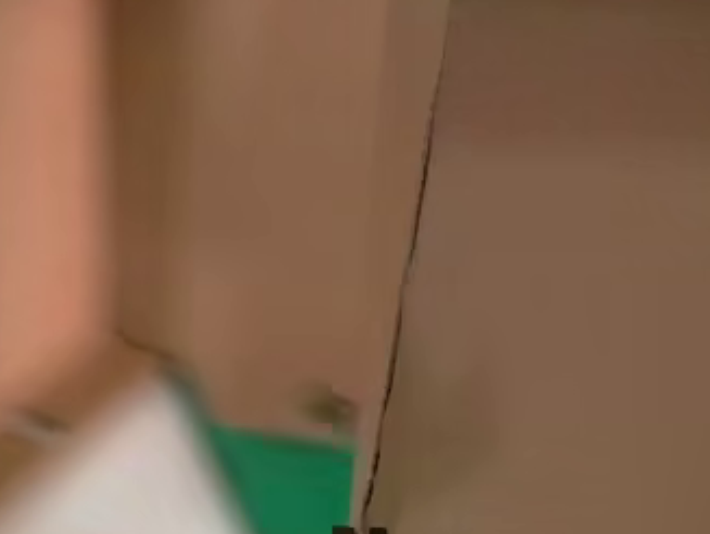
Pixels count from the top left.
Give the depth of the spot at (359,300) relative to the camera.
44.4 cm
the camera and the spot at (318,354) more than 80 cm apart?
no
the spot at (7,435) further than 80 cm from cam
no
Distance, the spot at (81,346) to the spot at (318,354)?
13.3 cm
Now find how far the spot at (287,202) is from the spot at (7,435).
18.1 cm
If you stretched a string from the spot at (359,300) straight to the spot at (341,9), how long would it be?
14.9 cm
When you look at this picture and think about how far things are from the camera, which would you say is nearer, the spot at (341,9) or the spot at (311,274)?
the spot at (341,9)
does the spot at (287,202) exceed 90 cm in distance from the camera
no
